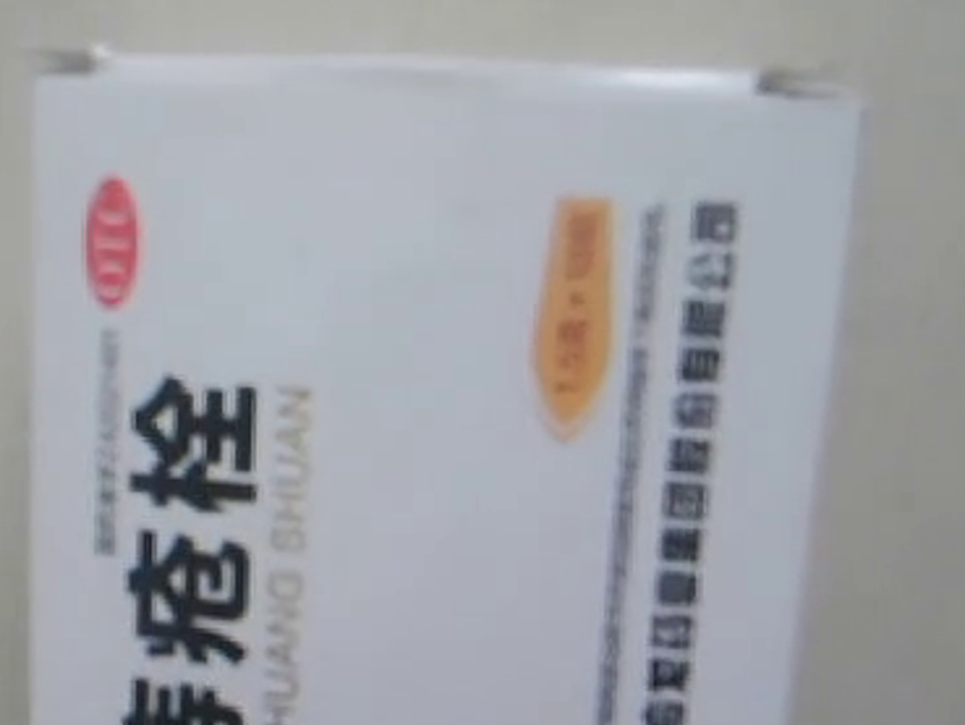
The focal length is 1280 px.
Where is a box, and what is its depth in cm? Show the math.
Position in the image: (432, 359)
Opposite edges: (36, 639), (794, 649)
Size in the image = √((794 − 36)² + (649 − 639)²) = 758 px
Actual size ≈ 5.6 cm
Distance from the camera = focal length × actual size / size in the image = 1280 × 5.6 / 758 = 9.5 cm
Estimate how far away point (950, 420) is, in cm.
12.3
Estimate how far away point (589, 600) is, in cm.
9.3
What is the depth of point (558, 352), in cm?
9.0
